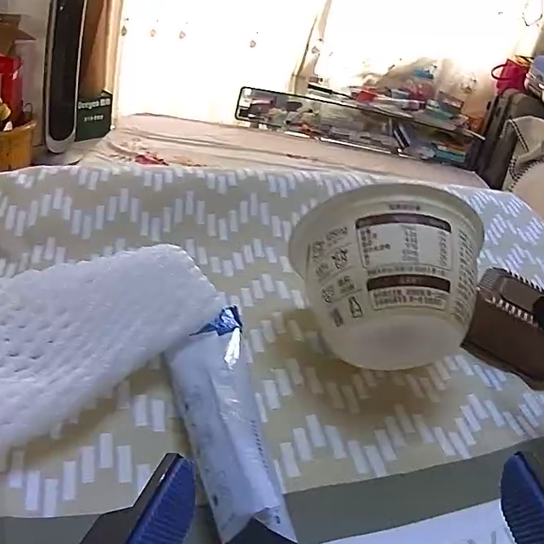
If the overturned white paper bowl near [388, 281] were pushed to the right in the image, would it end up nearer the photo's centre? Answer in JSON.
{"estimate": "no"}
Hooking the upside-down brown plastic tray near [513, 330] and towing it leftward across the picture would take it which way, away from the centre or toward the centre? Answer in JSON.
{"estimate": "toward the centre"}
